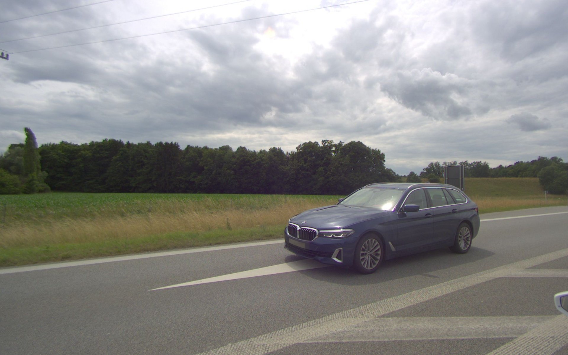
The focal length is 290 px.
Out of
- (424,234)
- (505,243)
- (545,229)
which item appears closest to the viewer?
(424,234)

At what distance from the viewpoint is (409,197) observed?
742cm

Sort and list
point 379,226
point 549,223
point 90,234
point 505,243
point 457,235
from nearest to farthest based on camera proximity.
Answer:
point 379,226, point 457,235, point 505,243, point 90,234, point 549,223

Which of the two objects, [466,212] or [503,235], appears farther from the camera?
[503,235]

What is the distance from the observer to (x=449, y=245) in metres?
6.79

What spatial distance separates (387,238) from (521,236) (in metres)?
5.72

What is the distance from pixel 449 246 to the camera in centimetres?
672

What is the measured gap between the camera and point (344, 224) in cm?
575

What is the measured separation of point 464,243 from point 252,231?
5370 millimetres

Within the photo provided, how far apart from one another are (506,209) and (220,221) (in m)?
16.0

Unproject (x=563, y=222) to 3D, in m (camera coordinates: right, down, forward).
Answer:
(11.01, 1.61, 11.55)

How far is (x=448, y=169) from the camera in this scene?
18.8 metres

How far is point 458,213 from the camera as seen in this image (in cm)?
634

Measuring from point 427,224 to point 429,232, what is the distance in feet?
0.89

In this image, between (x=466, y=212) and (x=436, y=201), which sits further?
(x=466, y=212)

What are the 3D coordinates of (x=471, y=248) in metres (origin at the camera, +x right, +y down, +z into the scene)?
(4.25, 1.50, 6.68)

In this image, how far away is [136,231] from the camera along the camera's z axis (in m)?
8.50

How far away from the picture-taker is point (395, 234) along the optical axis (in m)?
5.30

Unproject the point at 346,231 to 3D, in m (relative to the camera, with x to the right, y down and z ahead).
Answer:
(1.20, 0.99, 5.79)

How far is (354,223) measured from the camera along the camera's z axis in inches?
223

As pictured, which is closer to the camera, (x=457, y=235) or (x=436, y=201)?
(x=436, y=201)

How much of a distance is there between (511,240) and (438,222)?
3110 mm

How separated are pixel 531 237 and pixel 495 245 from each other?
2272 millimetres
